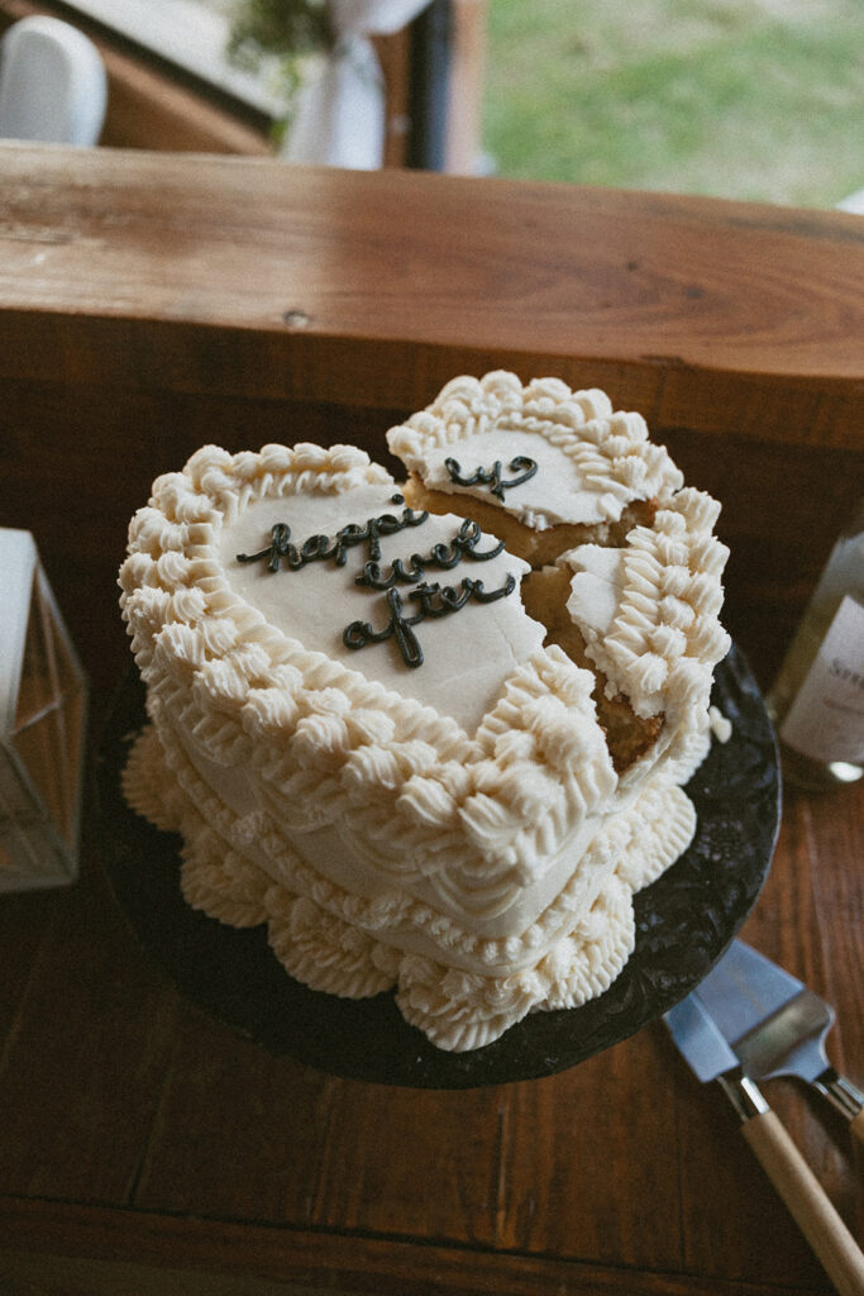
### Can you estimate how wide the black cake stand near column 377, row 1020 actually is, in cm?
25.0 cm.

